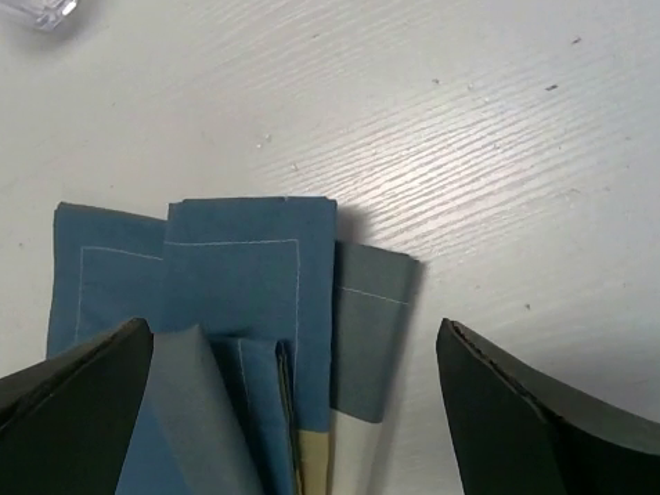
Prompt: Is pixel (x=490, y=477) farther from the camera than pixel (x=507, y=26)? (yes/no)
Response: no

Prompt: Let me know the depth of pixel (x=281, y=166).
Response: 28.8 centimetres

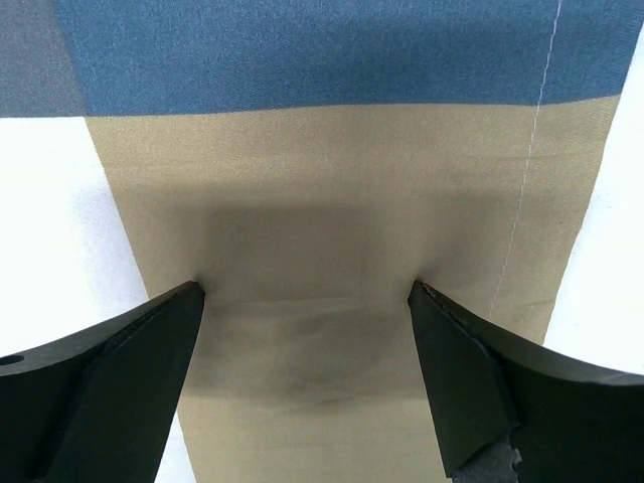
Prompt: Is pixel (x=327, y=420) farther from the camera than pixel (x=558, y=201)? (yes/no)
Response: yes

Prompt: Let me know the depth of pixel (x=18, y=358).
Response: 7.6 centimetres

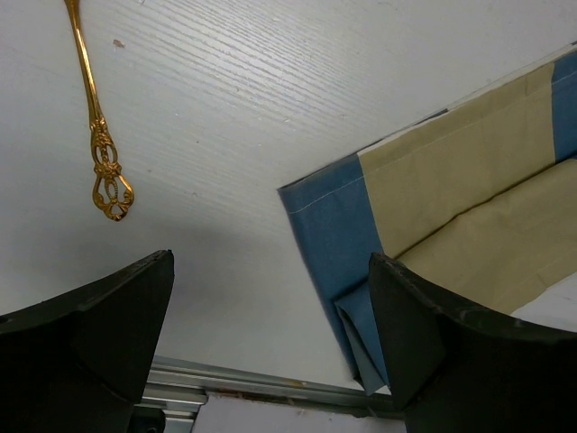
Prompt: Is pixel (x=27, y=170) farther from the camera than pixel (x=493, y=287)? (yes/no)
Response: no

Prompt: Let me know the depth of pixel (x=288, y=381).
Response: 32.0 centimetres

